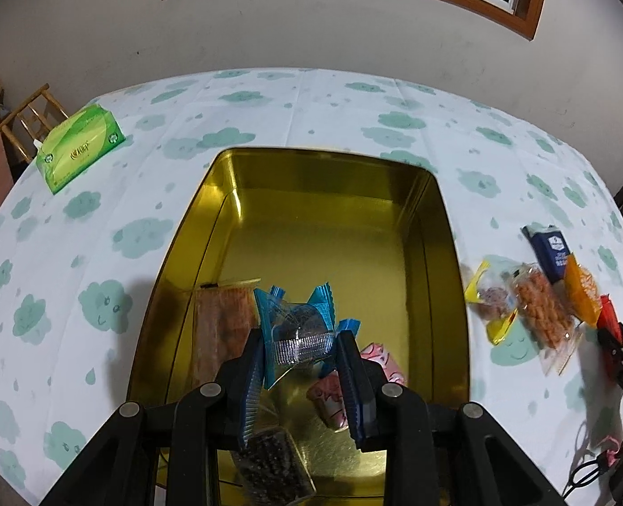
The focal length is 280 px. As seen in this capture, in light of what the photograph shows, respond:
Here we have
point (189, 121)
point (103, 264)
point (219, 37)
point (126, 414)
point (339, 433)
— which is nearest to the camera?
point (126, 414)

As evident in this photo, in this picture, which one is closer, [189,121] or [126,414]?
[126,414]

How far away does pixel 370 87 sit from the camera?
0.40 m

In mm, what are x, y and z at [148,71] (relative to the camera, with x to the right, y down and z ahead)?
(-739, -859, 905)

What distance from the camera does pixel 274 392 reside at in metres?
0.15

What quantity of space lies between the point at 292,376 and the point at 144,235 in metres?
0.18

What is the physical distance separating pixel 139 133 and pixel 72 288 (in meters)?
0.25

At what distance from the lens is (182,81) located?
0.42 m

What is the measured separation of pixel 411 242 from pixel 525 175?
0.879 ft

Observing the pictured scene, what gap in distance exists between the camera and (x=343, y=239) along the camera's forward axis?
219 mm

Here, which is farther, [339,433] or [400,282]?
[400,282]

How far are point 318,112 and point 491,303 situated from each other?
0.30 metres

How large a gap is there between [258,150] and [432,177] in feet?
0.45

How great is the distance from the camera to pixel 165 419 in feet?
0.21

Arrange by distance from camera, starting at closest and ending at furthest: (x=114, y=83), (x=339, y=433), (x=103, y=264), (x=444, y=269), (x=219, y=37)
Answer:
(x=339, y=433)
(x=444, y=269)
(x=103, y=264)
(x=219, y=37)
(x=114, y=83)

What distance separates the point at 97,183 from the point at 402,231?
348mm

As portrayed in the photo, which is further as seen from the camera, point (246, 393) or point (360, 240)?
point (360, 240)

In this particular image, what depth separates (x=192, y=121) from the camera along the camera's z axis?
1.062 feet

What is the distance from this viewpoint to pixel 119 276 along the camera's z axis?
0.19m

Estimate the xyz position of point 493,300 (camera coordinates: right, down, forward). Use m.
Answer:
(0.137, 0.033, 0.172)

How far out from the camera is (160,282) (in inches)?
5.46

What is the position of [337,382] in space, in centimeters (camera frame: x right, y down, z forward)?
(1.5, 7.0, 13.7)

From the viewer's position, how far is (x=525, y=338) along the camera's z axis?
0.17 m
